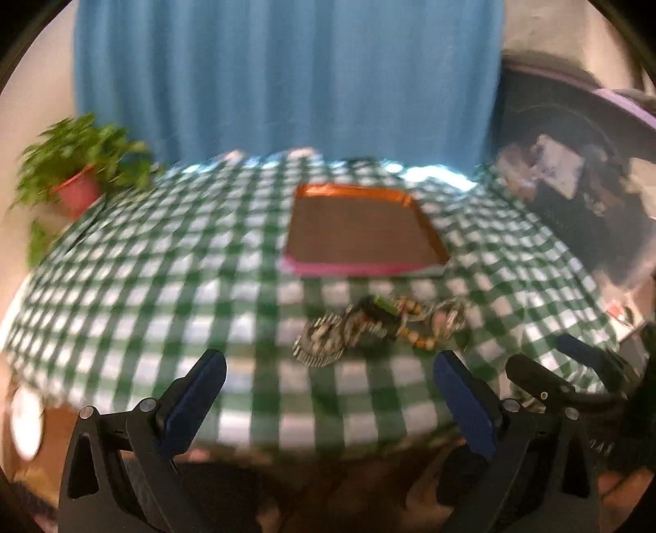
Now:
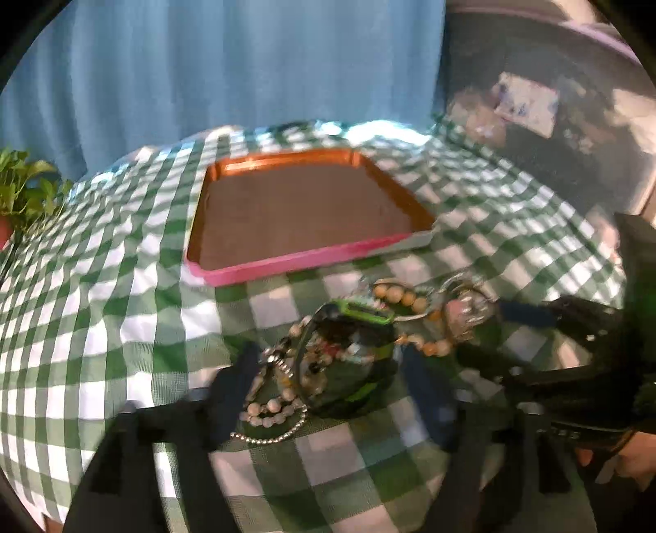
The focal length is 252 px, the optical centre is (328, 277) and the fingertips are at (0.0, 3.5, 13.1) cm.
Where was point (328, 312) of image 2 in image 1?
[367, 301]
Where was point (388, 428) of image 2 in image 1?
[388, 372]
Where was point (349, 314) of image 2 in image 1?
[379, 302]
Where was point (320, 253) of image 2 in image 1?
[369, 266]
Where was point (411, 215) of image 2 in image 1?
[436, 252]
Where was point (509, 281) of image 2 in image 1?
[493, 310]
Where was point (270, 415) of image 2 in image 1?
[324, 351]
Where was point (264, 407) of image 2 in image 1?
[322, 346]
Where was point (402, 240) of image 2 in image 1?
[422, 269]
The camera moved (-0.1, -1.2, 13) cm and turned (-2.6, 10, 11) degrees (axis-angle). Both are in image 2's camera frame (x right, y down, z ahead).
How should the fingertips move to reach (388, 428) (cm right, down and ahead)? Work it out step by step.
Match in image 1: (388, 372)
Lens distortion: too large to triangulate
Estimated depth ~ 12.9 cm
Right of the camera ~ 3.6 cm
Down from the camera ~ 9.1 cm
From the fingertips = (right, down, depth) - fingertips = (3.6, 9.1, 12.9) - (0.0, 3.5, 13.1) = (3.6, 5.6, -0.2) cm
Between the fingers? no
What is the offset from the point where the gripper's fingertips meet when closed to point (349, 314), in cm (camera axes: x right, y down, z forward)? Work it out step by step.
Match in image 1: (379, 302)
Lens distortion: small
Corrected for the turn = (379, 302) rotated by (2.6, -10, -11) degrees = (337, 284)
Shift in y = 284 - 314 = -30 px
Pixels from centre = 284 - 277 = 7 px
Depth = (focal length * move down - pixels from centre * move ahead) / shift = (252 * (-1.2) - 7 * 13) / (-30) = (-302.4 - 91) / (-30) = -393.4 / (-30) = 13.1 cm
Right of the camera = (x - centre x) * depth / focal length = (349 - 328) * 13.1 / 252 = 1.1 cm
Down from the camera = (y - centre y) * depth / focal length = (314 - 277) * 13.1 / 252 = 1.9 cm
From the fingertips = (right, down, depth) - fingertips = (1.1, 1.9, 13.1) - (0.0, 3.5, 13.1) = (1.1, -1.6, 0.0) cm
Between the fingers? maybe
